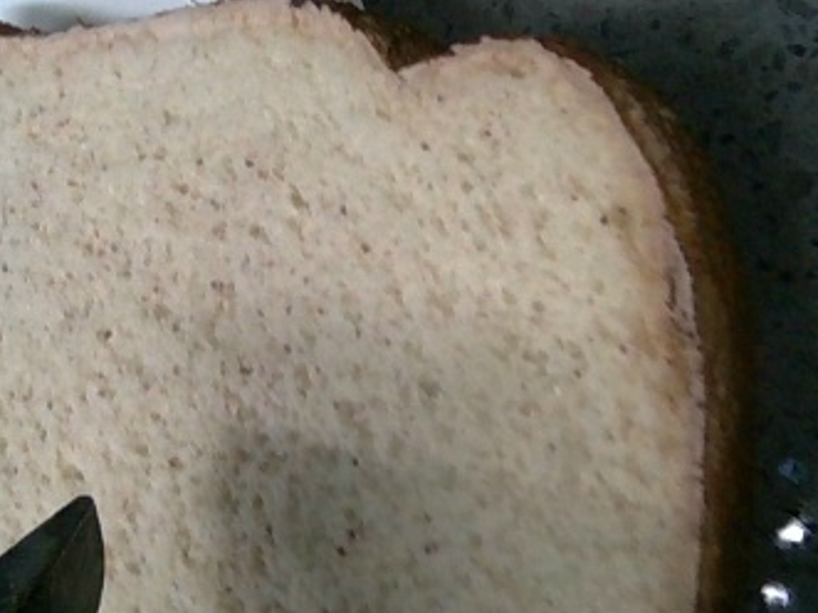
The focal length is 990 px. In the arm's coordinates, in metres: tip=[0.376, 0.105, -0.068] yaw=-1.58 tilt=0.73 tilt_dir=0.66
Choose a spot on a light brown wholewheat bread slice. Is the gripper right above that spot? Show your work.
Light brown wholewheat bread slice: pixel (362, 310)
Spot straight below the gripper: (481, 524)
Offset right in the image ~ -0.013 m
Offset up in the image ~ 0.022 m
Image right, in the arm's axes = (cos(yaw), sin(yaw)) = (cos(-1.58), sin(-1.58)) = (-0.009, -1.000)
Image up, in the arm's axes = (-sin(yaw), cos(yaw)) = (1.000, -0.009)
Move = offset right * image right + offset up * image up = -0.013 * (-0.009, -1.000) + 0.022 * (1.000, -0.009) = (0.022, 0.013) m
Goal = tip + move = (0.376, 0.105) + (0.022, 0.013) = (0.398, 0.118) m
Distance to move = sqrt(0.022**2 + 0.013**2) = 0.026 m
Lined up (within 0.02 m)? 0.026 >= 0.02, so no
